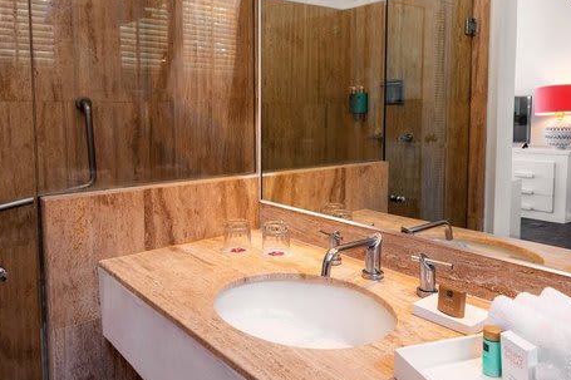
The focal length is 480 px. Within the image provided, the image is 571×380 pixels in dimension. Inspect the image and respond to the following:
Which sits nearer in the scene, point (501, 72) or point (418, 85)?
point (501, 72)

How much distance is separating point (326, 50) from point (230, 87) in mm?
391

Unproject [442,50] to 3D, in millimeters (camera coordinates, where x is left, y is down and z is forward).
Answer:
(-405, -360, 1218)

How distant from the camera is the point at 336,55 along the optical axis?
1589 mm

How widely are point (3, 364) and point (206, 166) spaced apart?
127 centimetres

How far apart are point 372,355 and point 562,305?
326 mm

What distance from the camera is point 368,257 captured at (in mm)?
1302

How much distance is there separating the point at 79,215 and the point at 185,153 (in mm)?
418

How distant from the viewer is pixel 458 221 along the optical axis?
121 cm

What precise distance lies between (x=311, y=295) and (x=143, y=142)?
2.49 feet

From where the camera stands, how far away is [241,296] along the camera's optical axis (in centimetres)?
132

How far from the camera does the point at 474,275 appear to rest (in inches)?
44.5

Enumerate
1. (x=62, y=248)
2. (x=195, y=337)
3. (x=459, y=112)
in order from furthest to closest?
1. (x=62, y=248)
2. (x=459, y=112)
3. (x=195, y=337)

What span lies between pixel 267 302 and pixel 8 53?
1449 mm

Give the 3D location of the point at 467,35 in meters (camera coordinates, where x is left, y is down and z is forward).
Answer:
(-0.45, -0.38, 1.16)

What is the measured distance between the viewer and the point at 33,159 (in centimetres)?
202

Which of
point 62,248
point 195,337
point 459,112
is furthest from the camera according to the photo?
point 62,248

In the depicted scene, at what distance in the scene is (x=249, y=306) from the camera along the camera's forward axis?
133cm

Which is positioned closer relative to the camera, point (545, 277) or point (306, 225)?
point (545, 277)

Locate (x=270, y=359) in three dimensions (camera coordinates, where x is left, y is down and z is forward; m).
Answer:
(0.03, 0.30, 0.88)

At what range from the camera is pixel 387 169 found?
4.71 ft

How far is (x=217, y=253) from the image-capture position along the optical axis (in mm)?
1524

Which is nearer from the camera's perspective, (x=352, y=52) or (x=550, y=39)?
(x=550, y=39)
